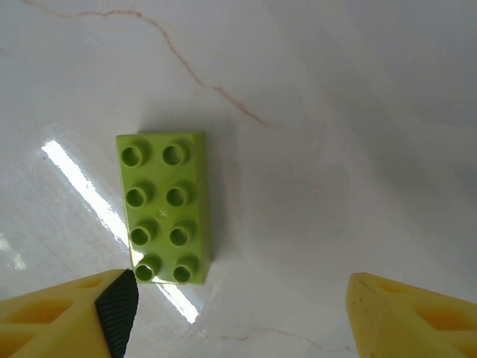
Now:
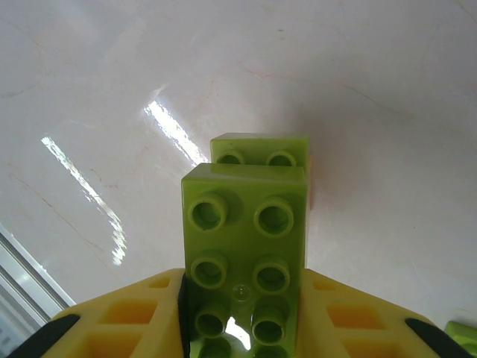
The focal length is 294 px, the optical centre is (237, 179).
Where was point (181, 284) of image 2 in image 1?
on the gripper
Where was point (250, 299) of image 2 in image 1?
moved
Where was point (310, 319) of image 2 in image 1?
on the gripper
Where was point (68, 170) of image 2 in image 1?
out of view
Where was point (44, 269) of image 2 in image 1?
out of view
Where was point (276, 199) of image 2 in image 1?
moved
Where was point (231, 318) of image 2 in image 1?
moved
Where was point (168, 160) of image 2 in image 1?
out of view
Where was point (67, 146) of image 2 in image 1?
out of view
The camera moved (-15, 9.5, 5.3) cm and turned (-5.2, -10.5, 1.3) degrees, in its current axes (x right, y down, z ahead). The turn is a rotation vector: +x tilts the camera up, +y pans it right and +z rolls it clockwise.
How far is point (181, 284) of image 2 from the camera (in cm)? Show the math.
Match in image 1: it moves with the camera, so can't triangulate
Estimated depth ≈ 7.9 cm
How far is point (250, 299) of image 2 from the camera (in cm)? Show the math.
Match in image 1: it moved, so can't triangulate
Estimated depth ≈ 8.1 cm
